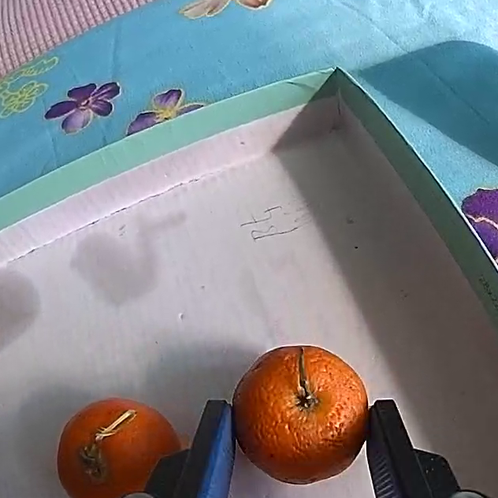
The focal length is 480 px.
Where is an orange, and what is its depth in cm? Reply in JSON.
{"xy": [300, 415], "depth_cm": 11.0}
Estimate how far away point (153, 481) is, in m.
0.087
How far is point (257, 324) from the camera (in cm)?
15.6
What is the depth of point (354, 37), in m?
0.233
